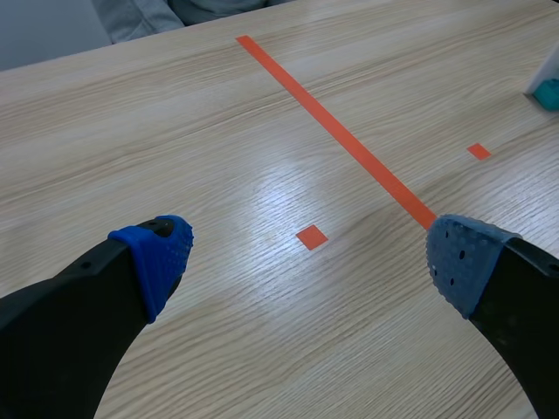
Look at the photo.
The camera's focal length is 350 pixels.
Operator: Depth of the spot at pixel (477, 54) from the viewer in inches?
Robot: 17.7 inches.
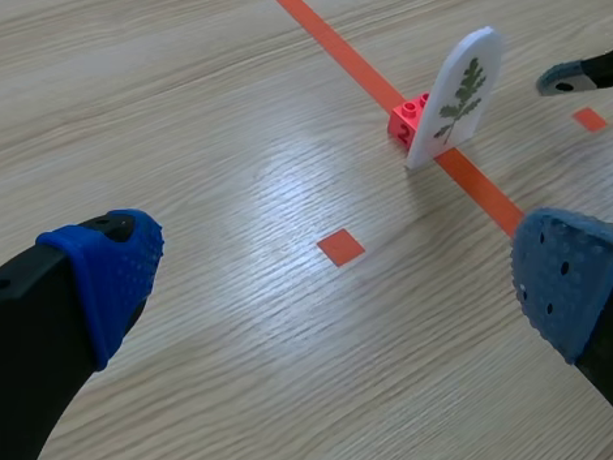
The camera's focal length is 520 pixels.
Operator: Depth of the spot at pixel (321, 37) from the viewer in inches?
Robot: 15.0 inches.
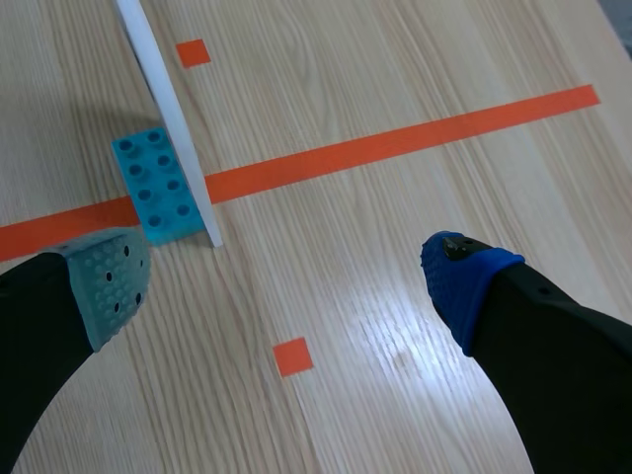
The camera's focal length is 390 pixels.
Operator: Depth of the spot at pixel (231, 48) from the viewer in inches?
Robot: 11.1 inches.
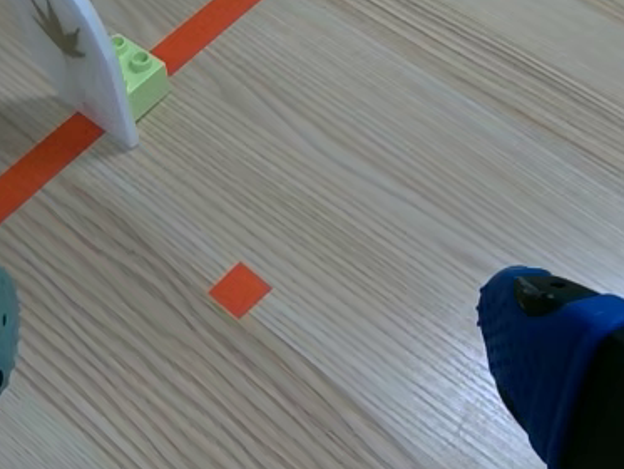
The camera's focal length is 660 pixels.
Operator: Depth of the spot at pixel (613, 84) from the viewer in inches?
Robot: 13.5 inches.
